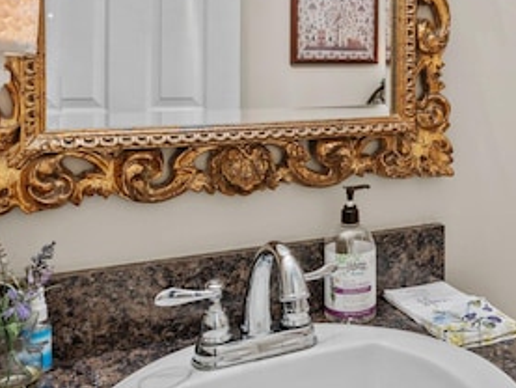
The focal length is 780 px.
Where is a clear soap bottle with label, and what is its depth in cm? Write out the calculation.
Position in the image: (351, 267)
Opposite edges: (349, 321), (353, 185)
Apparent size = √((353 - 349)² + (321 - 185)²) = 136 px
Actual size ≈ 20.0 cm
Depth = focal length · actual size / apparent size = 780 · 20.0 / 136 = 114.7 cm
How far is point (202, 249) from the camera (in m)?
1.16
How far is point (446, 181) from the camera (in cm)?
134.3
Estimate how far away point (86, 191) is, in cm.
107.5
